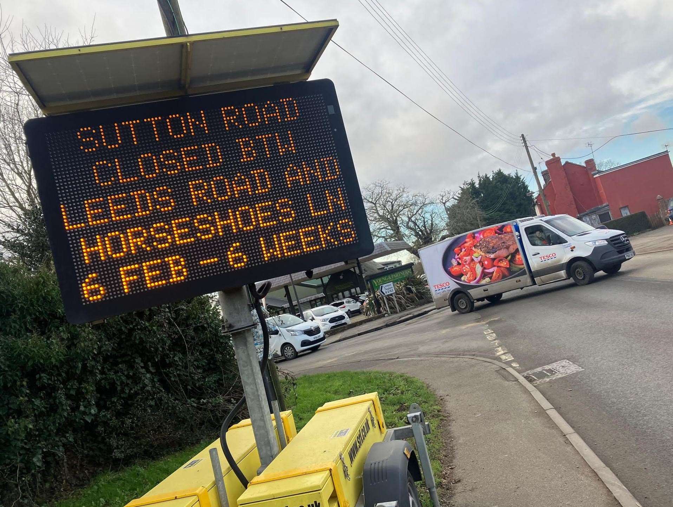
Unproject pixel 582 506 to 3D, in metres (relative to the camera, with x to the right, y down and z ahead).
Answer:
(1.86, 1.91, 4.16)

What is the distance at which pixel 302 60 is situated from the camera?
155 inches

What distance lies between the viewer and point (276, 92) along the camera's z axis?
12.8 feet

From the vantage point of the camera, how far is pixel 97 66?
338 centimetres

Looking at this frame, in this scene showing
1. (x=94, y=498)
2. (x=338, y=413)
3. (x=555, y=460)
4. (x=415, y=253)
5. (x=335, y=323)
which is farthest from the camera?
(x=415, y=253)

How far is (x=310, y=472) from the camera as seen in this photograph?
290cm

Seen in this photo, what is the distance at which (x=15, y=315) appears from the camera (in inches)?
267

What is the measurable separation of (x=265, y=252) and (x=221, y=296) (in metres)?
0.47

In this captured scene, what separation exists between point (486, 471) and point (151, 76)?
14.9 feet

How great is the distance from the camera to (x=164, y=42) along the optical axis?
3.32 m

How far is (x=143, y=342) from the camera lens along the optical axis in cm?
804

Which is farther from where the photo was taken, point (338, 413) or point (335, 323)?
point (335, 323)

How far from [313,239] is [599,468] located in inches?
130

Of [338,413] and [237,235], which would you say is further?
[338,413]

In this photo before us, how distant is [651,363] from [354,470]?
5.84 meters

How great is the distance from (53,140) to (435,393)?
277 inches

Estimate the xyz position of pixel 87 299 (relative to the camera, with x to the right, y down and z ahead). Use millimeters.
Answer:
(-1498, 276, 3312)

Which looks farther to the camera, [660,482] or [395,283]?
[395,283]

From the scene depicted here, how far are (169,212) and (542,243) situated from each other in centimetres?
1665

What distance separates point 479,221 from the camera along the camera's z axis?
5953cm

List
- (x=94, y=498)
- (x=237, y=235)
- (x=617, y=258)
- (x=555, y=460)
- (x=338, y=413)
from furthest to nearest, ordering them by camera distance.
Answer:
(x=617, y=258), (x=94, y=498), (x=555, y=460), (x=338, y=413), (x=237, y=235)

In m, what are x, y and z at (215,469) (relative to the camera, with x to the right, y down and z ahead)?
(-0.68, 1.21, 3.10)

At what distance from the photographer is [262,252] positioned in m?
3.61
